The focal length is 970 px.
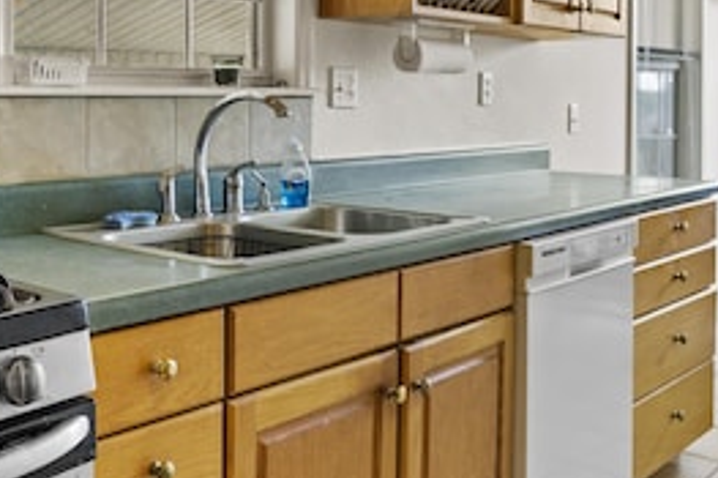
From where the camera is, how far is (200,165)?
7.02 feet

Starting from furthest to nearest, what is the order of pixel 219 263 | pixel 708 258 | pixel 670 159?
pixel 670 159
pixel 708 258
pixel 219 263

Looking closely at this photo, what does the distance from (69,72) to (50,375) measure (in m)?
0.92

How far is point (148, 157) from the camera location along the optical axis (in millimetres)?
2176

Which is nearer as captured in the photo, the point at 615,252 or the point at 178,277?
the point at 178,277

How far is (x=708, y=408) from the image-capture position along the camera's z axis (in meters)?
3.42

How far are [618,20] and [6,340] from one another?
2.91m

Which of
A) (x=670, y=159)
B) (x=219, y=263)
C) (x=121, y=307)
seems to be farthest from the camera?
(x=670, y=159)

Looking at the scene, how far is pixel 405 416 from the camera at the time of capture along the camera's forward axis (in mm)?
1955

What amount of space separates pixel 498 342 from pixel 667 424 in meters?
1.10

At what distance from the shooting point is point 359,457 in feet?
6.11

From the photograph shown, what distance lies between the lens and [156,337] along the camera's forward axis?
4.70 ft

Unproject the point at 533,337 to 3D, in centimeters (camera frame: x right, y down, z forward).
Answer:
(38, 21, 230)

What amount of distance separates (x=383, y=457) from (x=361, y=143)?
3.83 feet

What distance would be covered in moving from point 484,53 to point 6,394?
8.34ft

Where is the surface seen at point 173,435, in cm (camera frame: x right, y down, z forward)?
(-28, 29, 148)

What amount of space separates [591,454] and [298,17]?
1337mm

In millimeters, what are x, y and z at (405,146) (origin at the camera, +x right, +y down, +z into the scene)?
(137, -293, 3046)

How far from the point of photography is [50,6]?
83.8 inches

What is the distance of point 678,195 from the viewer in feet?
9.78

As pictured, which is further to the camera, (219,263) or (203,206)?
(203,206)

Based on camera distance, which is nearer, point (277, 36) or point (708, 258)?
point (277, 36)

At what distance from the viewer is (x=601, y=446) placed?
104 inches
